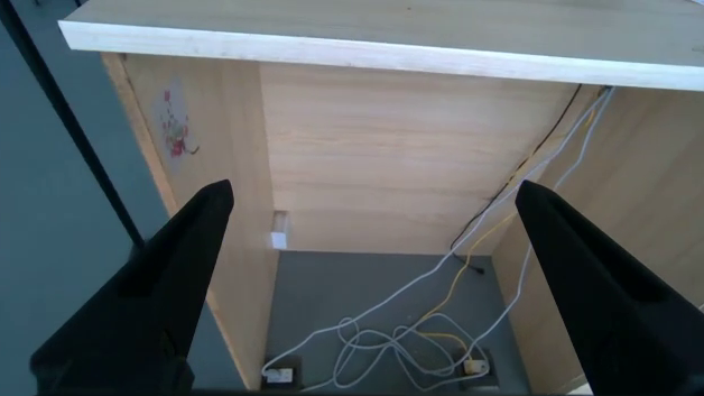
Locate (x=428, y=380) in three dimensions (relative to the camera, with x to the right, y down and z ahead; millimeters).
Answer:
(214, 511, 1014)

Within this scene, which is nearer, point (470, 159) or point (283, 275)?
point (470, 159)

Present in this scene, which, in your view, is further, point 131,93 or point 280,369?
point 280,369

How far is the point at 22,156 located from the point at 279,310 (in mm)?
1087

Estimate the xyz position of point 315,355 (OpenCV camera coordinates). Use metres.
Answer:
(-0.102, 0.442, 1.022)

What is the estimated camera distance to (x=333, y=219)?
43.76 inches

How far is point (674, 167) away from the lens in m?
0.64

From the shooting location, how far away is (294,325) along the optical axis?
3.481ft

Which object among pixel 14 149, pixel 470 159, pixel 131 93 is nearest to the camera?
pixel 131 93

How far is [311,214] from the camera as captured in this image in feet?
3.57

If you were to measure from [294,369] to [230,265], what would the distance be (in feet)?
1.68

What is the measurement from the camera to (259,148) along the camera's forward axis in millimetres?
798

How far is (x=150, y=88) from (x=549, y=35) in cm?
32.0

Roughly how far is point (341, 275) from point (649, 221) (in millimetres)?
789

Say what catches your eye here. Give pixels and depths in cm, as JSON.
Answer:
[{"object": "counter", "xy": [327, 43], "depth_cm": 25.0}]

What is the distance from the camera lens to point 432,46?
0.832 ft

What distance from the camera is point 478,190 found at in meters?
1.04

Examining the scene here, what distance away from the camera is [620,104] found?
2.487 feet
